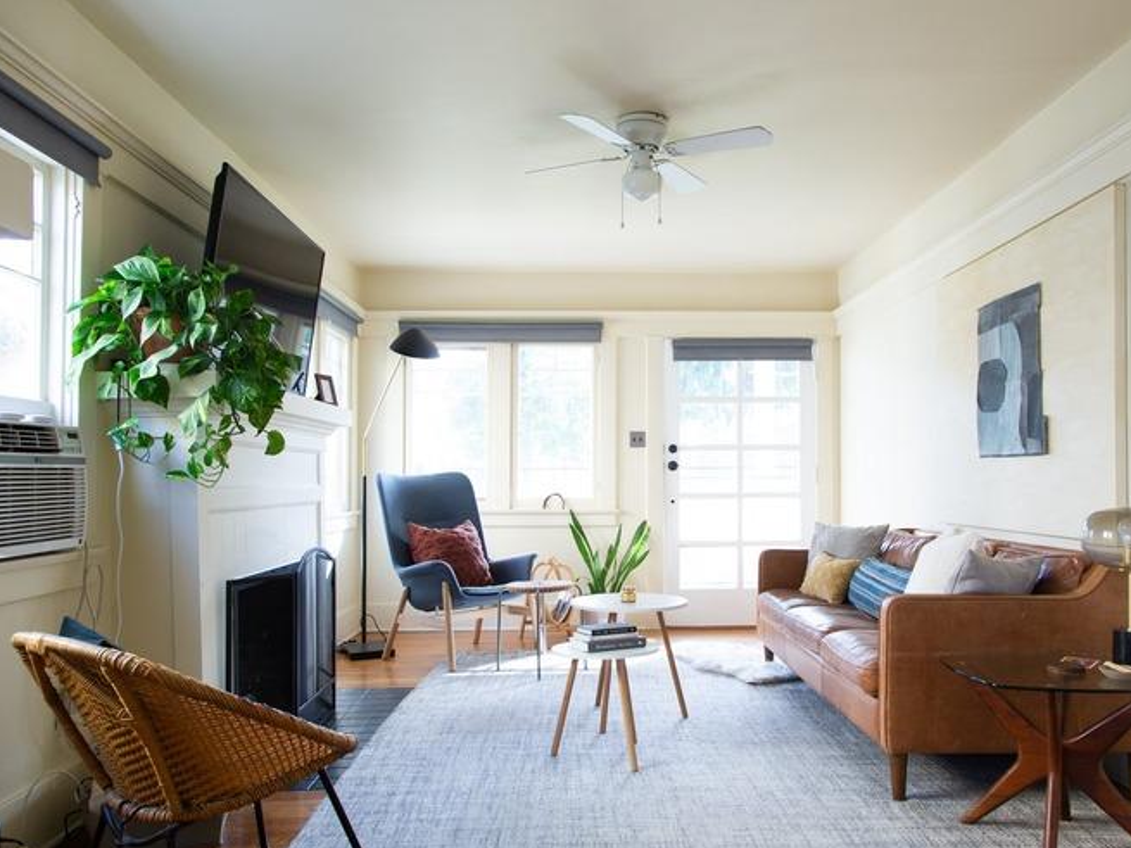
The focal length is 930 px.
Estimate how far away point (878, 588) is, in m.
3.887
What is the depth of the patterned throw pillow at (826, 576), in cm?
423.8
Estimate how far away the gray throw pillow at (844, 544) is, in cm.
445.7
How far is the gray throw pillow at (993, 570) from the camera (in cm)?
290.0
